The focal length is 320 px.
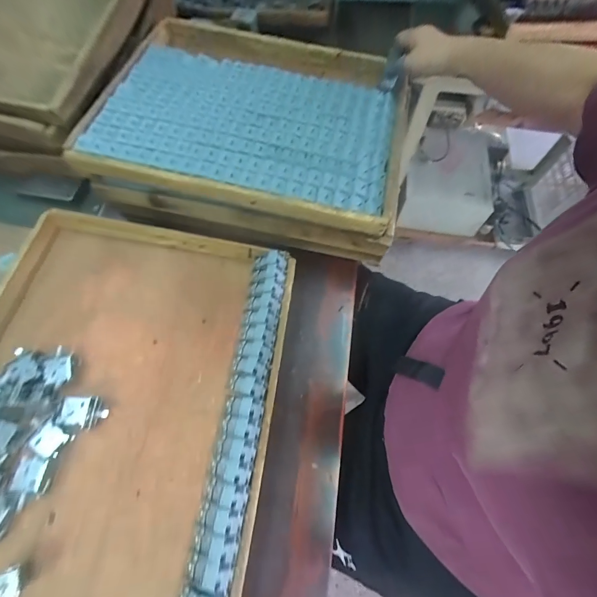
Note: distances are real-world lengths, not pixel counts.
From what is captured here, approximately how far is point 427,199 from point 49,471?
1199 millimetres

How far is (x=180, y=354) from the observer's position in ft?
1.474

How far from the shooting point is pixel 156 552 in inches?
14.23

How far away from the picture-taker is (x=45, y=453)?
371mm

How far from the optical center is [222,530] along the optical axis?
0.339 meters

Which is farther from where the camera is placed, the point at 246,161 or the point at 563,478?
the point at 246,161

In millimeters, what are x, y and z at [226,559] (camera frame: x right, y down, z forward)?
(-76, 275, 335)

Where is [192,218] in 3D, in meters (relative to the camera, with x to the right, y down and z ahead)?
(-0.184, -0.138, 0.552)

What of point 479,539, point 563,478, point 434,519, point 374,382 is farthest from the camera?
point 374,382

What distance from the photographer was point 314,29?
749 millimetres

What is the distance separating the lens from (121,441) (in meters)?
0.403

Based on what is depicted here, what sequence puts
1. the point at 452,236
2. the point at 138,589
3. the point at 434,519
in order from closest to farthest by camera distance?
the point at 434,519 < the point at 138,589 < the point at 452,236

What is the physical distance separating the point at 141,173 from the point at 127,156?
3.1cm

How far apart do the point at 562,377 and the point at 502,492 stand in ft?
0.256

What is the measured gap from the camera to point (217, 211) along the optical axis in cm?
51.1

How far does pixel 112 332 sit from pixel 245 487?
0.280 meters

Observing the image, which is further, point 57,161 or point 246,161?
point 57,161

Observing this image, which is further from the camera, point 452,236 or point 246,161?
point 452,236

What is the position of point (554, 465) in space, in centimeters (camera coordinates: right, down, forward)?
(13.5, 8.8, 16.8)

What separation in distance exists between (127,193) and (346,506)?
58.5cm

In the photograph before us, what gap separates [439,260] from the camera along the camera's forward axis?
50.58 inches

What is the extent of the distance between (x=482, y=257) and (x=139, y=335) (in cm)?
124.5

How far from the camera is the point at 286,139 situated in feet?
1.652
